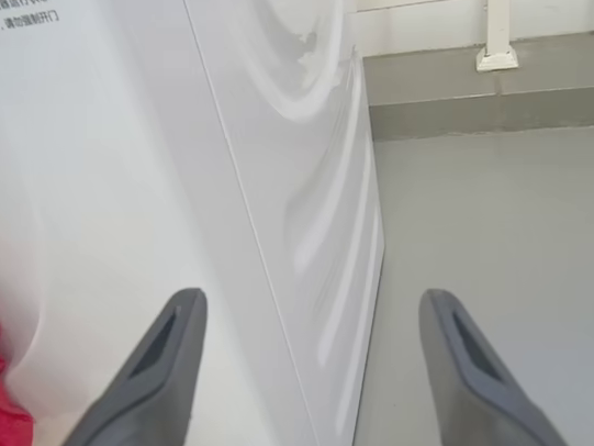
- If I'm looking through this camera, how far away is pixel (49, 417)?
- 13.5 in
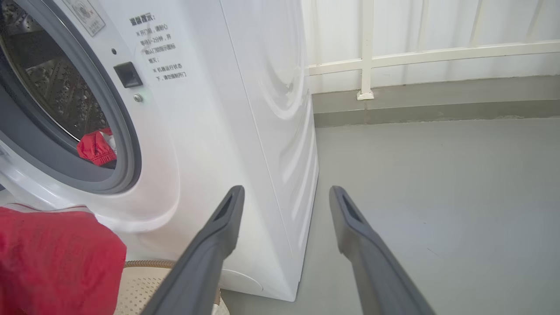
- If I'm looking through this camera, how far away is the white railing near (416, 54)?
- 30.9 in
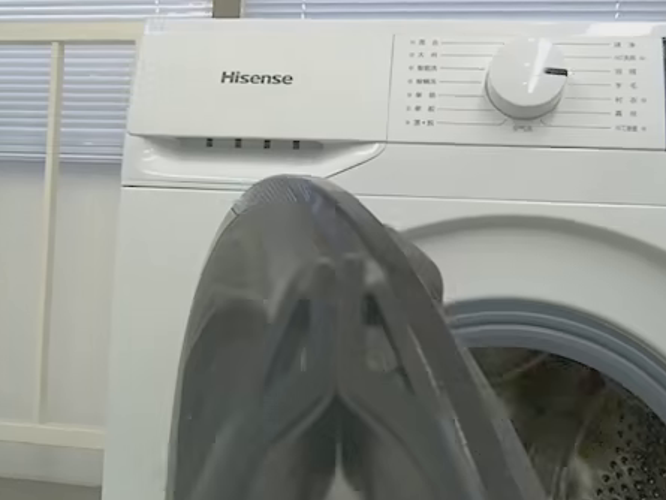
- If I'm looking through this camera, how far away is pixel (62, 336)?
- 50.6 in
